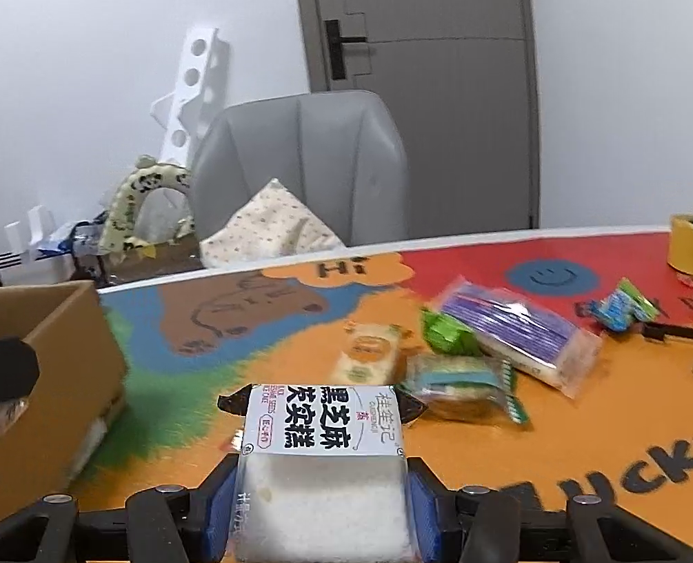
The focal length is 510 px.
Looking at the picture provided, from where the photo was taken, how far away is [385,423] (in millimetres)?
134

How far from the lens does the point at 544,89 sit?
1787 millimetres

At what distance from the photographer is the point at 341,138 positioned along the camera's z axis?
1.08 m

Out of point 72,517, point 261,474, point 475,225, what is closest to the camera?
point 72,517

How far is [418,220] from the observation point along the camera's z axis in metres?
2.08

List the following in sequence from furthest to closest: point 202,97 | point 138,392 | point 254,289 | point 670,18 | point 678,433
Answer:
point 202,97, point 670,18, point 254,289, point 138,392, point 678,433

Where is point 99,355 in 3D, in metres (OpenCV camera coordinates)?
(-0.164, 0.046, 0.314)

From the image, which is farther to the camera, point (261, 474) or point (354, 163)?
point (354, 163)

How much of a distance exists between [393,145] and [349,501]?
0.96m

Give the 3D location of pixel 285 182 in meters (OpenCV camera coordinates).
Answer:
(-0.133, -0.220, 1.124)

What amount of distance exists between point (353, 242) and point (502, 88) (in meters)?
1.18

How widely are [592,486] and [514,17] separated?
196.3cm

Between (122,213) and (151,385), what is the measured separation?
1.44 metres

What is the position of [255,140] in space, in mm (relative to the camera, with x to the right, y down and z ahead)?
(-198, -315, 1106)

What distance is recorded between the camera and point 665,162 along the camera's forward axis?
1.07 meters

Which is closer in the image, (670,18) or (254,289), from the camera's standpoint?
(254,289)

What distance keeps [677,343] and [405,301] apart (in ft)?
0.80

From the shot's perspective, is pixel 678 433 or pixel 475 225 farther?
pixel 475 225

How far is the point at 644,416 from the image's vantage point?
0.29m

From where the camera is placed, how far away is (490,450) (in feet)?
0.92

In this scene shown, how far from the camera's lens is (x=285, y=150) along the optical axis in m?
1.12

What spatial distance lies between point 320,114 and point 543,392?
912 millimetres

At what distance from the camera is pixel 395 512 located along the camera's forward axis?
112 mm
